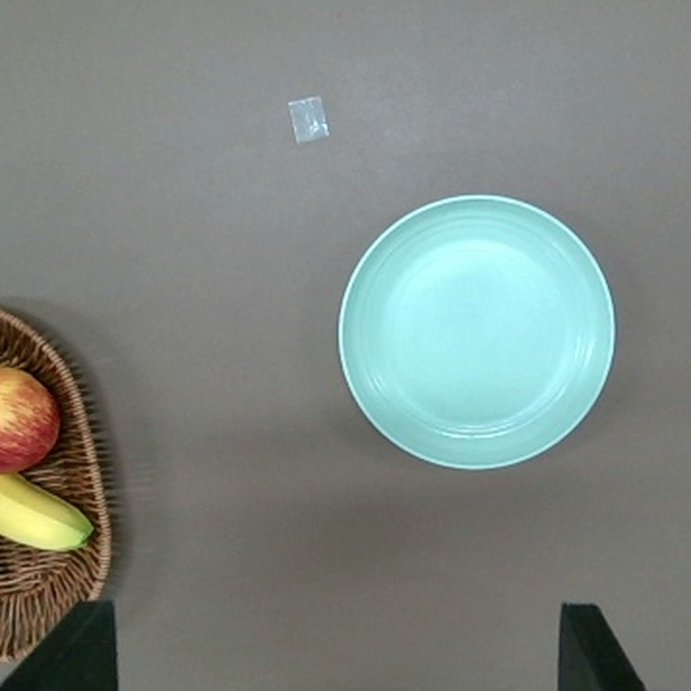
Q: how far to the round pale mint-green shallow plate located at (479, 306) from the fingertips
A: The distance from the fingertips to the round pale mint-green shallow plate located at (479, 306) is 16.1 in.
Q: Along the approach direction, how far is the small pale scrap located at (310, 124) past the fingertips?
A: Along the tool axis, the small pale scrap located at (310, 124) sits beyond the tool tip by 15.7 in.
Q: Q: lateral offset of the small pale scrap located at (310, 124) from the end effector's fingertips.
A: The off-center distance of the small pale scrap located at (310, 124) from the gripper centerline is 1.8 in to the left.
